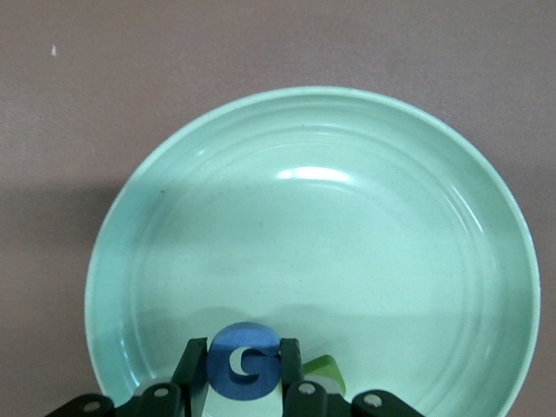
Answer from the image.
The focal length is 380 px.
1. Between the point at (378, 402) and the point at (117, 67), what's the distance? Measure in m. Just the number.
0.170
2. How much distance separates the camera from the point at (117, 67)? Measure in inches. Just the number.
6.8
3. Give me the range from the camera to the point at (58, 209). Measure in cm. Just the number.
17.9
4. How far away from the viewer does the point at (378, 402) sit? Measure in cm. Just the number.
10.5
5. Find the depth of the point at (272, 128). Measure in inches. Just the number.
6.6
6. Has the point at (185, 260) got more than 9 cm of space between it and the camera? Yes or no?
yes
